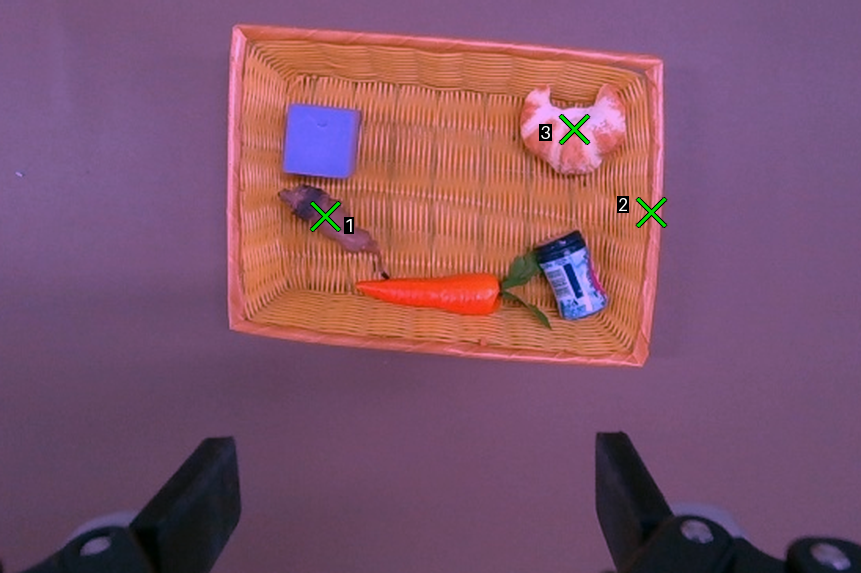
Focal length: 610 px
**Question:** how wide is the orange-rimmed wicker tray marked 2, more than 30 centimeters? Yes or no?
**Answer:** yes

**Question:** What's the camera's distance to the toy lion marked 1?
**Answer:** 56.0 centimeters

